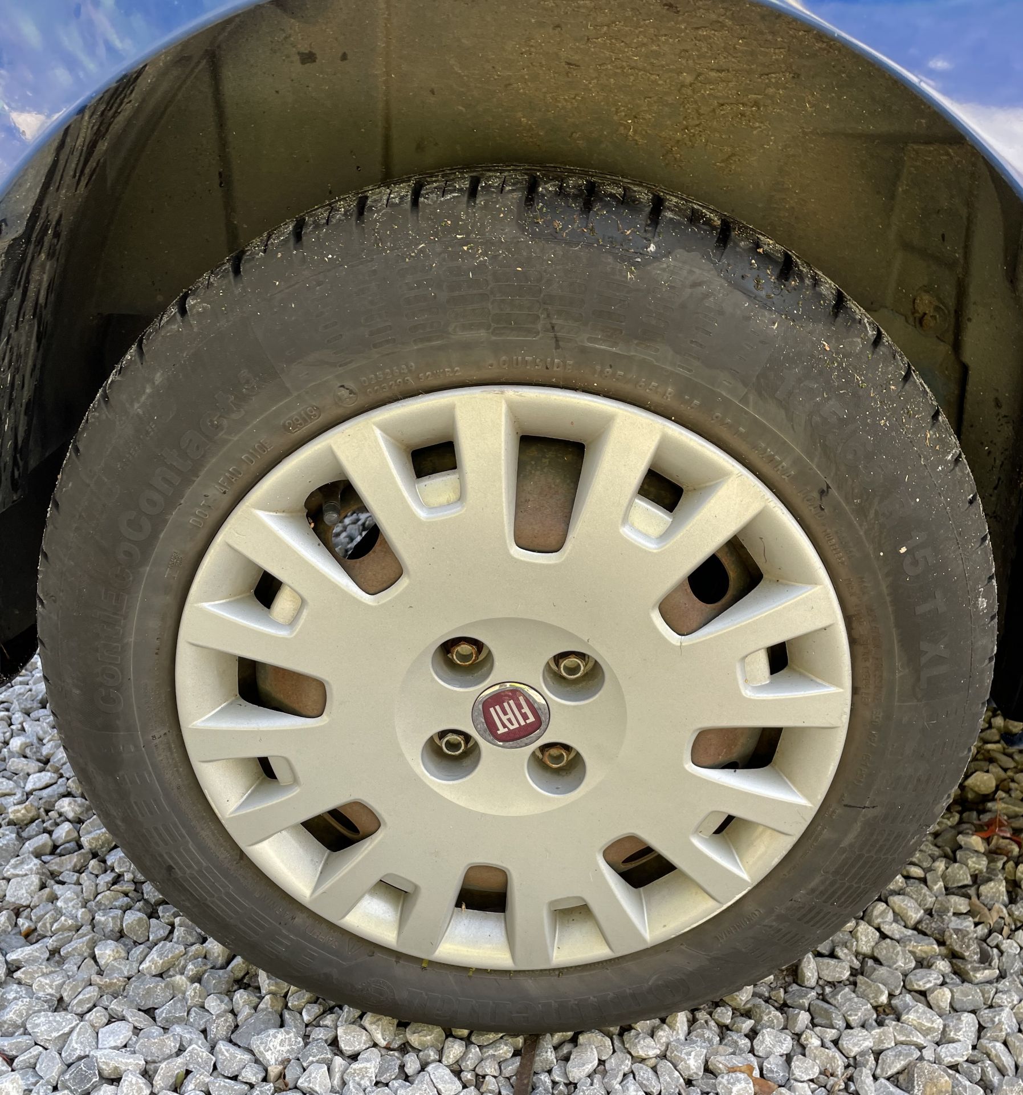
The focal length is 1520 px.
Q: Is the center cap less than 30 inches from the camera? Return a boolean.
A: False
Q: The silver wheel rim at (520, 645) is how far from the car wheel at (520, 604)?
A: 1.2 inches.
Q: The wheel spoke at (486, 472) from the center cap at (510, 715), distance?
A: 6.4 inches.
Q: is the black tire further away than 90 inches from cam
Return a boolean.
A: False
Q: The car wheel at (520, 604) is how far from the camera?
A: 37.2 inches.
Q: Estimate the camera's range to the silver wheel rim.
A: 37.9 inches.
